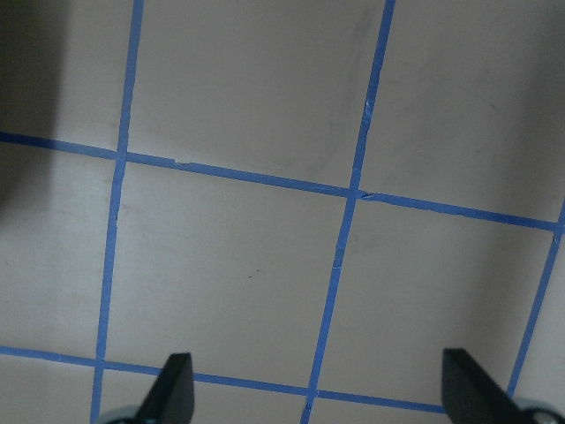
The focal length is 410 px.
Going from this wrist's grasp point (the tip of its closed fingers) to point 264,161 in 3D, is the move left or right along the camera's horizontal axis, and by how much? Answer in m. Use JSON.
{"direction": "left", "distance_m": 0.036}

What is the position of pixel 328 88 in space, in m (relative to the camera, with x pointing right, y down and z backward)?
(0.043, -0.126, -0.425)

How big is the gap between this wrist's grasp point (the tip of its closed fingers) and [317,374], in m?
0.354

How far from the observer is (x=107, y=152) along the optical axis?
42.7 cm

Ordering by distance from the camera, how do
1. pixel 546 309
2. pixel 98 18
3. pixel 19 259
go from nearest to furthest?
pixel 98 18
pixel 19 259
pixel 546 309

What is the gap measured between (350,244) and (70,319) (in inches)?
12.86

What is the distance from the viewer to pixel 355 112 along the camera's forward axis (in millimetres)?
431

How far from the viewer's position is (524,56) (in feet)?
1.404

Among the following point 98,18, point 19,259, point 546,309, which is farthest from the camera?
point 546,309

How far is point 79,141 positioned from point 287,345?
32.0 cm

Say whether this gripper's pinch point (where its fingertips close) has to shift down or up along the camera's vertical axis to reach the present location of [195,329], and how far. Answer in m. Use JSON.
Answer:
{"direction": "down", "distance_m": 0.078}

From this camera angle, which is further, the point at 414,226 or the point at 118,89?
the point at 414,226

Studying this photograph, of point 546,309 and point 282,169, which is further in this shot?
point 546,309

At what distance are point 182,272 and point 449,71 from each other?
0.360 m

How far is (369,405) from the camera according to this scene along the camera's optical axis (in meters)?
0.496

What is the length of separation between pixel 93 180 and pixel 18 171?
78mm

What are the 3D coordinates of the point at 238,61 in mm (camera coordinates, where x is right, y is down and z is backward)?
(-50, -151, -417)

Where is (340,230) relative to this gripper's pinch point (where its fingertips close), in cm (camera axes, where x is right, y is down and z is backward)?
(4.8, -3.7, -29.4)

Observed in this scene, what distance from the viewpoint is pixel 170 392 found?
0.388 feet

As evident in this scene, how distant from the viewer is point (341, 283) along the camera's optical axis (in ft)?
1.527

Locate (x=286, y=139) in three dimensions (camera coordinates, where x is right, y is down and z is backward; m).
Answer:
(-0.002, -0.074, -0.433)

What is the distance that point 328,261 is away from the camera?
0.460 metres

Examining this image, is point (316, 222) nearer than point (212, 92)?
No

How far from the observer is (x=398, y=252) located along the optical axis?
46.1 centimetres

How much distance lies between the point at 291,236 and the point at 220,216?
0.081 metres

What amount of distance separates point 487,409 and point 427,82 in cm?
38.0

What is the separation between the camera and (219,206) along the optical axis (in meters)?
0.443
